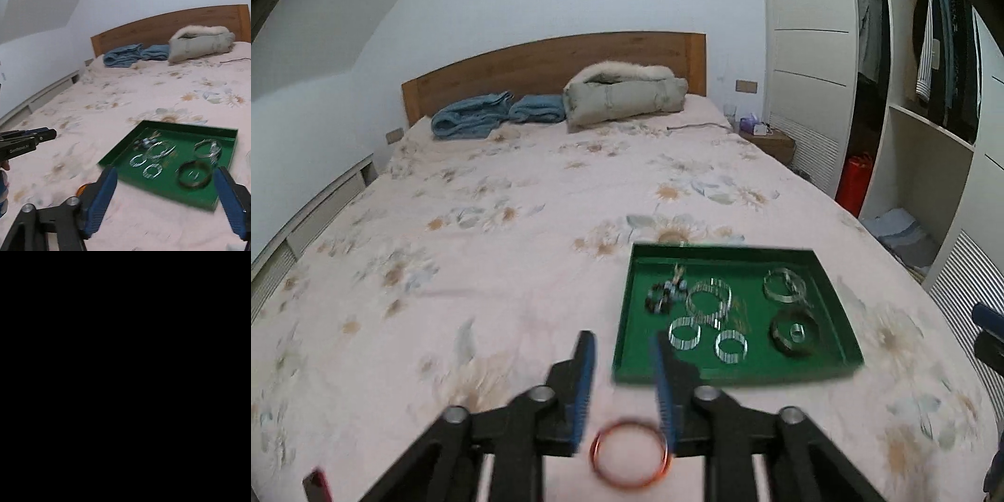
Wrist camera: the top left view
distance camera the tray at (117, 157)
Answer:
Somewhere near 47.4 centimetres.
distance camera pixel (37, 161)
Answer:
Somewhere near 60.5 centimetres.
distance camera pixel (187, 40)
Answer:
Somewhere near 114.2 centimetres.
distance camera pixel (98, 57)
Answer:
Somewhere near 183.8 centimetres.
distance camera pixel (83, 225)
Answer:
Somewhere near 7.0 centimetres.
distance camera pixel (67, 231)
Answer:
Somewhere near 6.3 centimetres.
